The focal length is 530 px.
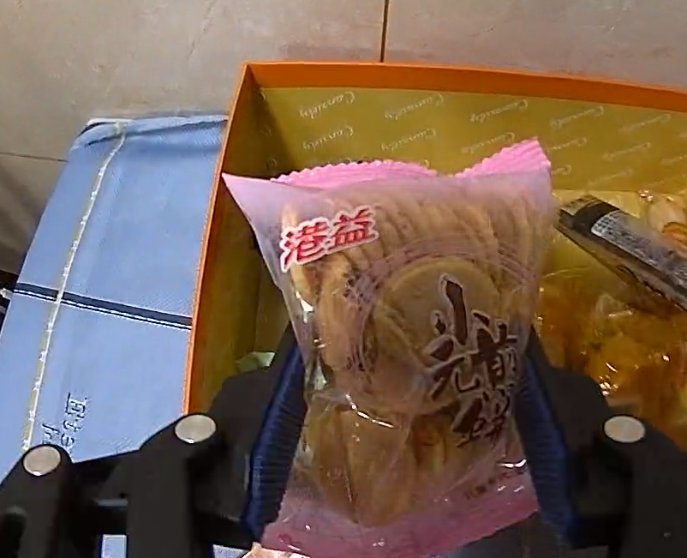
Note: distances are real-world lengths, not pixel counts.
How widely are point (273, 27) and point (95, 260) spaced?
7.85 inches

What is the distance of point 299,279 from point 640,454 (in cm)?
7.3

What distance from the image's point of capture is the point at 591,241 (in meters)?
0.291

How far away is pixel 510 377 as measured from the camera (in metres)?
0.110

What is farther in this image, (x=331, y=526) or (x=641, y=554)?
(x=331, y=526)

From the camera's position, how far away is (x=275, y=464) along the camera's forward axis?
86 mm

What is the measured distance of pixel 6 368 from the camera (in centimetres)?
31.4

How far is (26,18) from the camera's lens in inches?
11.64

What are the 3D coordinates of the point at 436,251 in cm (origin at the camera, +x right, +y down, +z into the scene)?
(2.0, -0.6, 11.3)

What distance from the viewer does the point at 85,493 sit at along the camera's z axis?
0.248 ft

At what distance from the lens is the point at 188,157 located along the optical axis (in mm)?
374

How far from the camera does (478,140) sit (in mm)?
316

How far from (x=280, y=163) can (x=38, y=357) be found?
21.7 centimetres

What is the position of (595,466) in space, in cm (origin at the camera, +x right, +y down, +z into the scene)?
(3.8, 3.1, 7.2)

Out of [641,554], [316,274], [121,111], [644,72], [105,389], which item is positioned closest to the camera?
[641,554]

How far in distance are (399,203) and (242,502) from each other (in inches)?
2.86

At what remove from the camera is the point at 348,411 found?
0.107 m

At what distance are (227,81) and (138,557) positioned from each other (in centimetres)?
33.1

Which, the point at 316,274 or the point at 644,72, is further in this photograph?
the point at 644,72

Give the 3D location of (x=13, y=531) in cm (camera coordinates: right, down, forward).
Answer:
(-5.0, 4.0, 6.1)

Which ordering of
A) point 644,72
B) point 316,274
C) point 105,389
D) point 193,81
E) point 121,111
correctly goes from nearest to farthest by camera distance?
point 316,274
point 644,72
point 105,389
point 193,81
point 121,111

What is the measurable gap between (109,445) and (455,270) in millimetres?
275

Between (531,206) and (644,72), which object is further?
(644,72)
